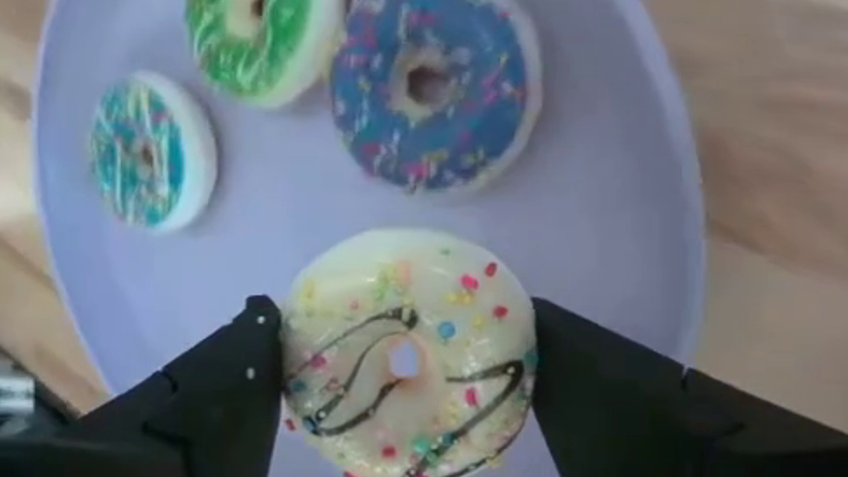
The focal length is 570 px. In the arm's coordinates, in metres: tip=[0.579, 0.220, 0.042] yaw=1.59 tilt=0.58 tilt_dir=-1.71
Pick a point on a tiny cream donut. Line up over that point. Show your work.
Tiny cream donut: at (410, 332)
Spot straight below the gripper: (402, 319)
Offset right in the picture: about 0.009 m
Offset up in the picture: about 0.005 m, ignoring height (the point only appears below the landing spot because of the viewpoint)
Picture right, in the arm's axes = (cos(yaw), sin(yaw)) = (cos(1.59), sin(1.59)) = (-0.019, 1.000)
Picture up, in the arm's axes = (-sin(yaw), cos(yaw)) = (-1.000, -0.019)
Move = offset right * picture right + offset up * picture up = 0.009 * (-0.019, 1.000) + 0.005 * (-1.000, -0.019) = (-0.005, 0.009) m
New position = tip + move = (0.579, 0.220) + (-0.005, 0.009) = (0.574, 0.229) m
Length of the move = sqrt((-0.005)^2 + 0.009^2) = 0.010 m
Lined up to begin with (within 0.02 m)? 0.010 < 0.02, so yes
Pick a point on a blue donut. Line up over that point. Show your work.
Blue donut: at (434, 28)
Spot straight below the gripper: (402, 319)
Offset right in the picture: about -0.007 m, ignoring height (the point only appears right of the landing spot because of the viewpoint)
Offset up in the picture: about 0.054 m
Picture right, in the arm's axes = (cos(yaw), sin(yaw)) = (cos(1.59), sin(1.59)) = (-0.019, 1.000)
Picture up, in the arm's axes = (-sin(yaw), cos(yaw)) = (-1.000, -0.019)
Move = offset right * picture right + offset up * picture up = -0.007 * (-0.019, 1.000) + 0.054 * (-1.000, -0.019) = (-0.054, -0.008) m
New position = tip + move = (0.579, 0.220) + (-0.054, -0.008) = (0.525, 0.212) m
Length of the move = sqrt((-0.054)^2 + (-0.008)^2) = 0.055 m
Lined up to begin with (within 0.02 m)? 0.055 >= 0.02, so no
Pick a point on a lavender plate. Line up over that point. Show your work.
Lavender plate: at (588, 217)
Spot straight below the gripper: (402, 319)
Offset right in the picture: about 0.026 m
Offset up in the picture: about 0.016 m
Picture right, in the arm's axes = (cos(yaw), sin(yaw)) = (cos(1.59), sin(1.59)) = (-0.019, 1.000)
Picture up, in the arm's axes = (-sin(yaw), cos(yaw)) = (-1.000, -0.019)
Move = offset right * picture right + offset up * picture up = 0.026 * (-0.019, 1.000) + 0.016 * (-1.000, -0.019) = (-0.016, 0.026) m
New position = tip + move = (0.579, 0.220) + (-0.016, 0.026) = (0.563, 0.246) m
Length of the move = sqrt((-0.016)^2 + 0.026^2) = 0.031 m
Lined up to begin with (within 0.02 m)? 0.031 >= 0.02, so no
